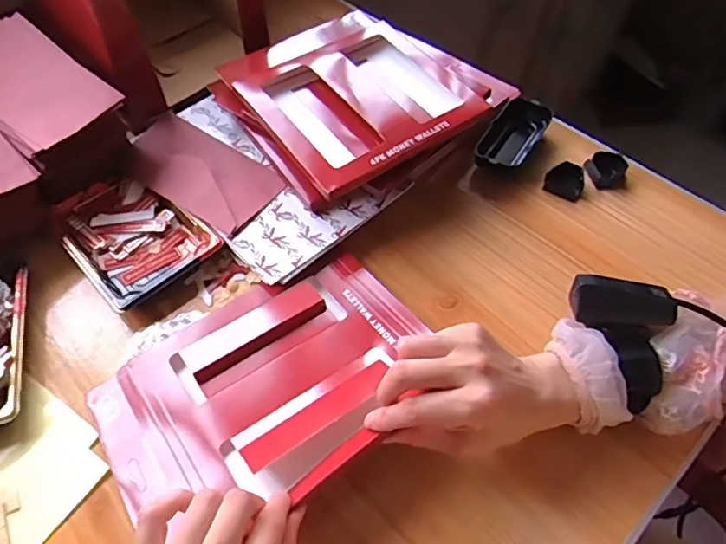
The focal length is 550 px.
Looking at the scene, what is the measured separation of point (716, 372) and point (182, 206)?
0.48 m

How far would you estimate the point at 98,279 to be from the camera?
1.651 ft

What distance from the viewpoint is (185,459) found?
1.310 ft

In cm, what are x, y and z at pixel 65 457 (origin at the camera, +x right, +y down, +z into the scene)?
(-23.1, 14.4, 42.5)

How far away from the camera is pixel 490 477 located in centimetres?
40.6

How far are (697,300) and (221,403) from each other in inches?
14.61

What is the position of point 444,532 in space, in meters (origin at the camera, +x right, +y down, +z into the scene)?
(0.058, 0.185, 0.388)

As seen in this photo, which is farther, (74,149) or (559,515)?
(74,149)

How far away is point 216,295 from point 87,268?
0.395 feet

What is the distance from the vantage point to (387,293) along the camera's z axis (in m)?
0.50

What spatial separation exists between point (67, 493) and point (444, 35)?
1628 mm

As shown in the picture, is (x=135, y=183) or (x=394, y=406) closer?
(x=394, y=406)

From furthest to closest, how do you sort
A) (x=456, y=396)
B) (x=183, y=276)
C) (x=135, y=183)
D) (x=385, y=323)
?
1. (x=135, y=183)
2. (x=183, y=276)
3. (x=385, y=323)
4. (x=456, y=396)

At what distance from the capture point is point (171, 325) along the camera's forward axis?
0.49 meters

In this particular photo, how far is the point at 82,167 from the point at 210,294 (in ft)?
0.72

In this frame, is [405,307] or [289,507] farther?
[405,307]

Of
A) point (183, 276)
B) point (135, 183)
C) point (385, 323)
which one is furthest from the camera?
point (135, 183)

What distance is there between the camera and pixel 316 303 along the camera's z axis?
0.48 m

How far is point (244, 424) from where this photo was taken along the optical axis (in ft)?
1.37

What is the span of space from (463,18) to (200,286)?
1.38m

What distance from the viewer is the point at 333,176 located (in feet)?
1.62

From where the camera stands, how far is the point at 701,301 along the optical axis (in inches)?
16.14

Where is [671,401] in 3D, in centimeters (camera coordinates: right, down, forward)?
(22.1, 9.3, 39.1)
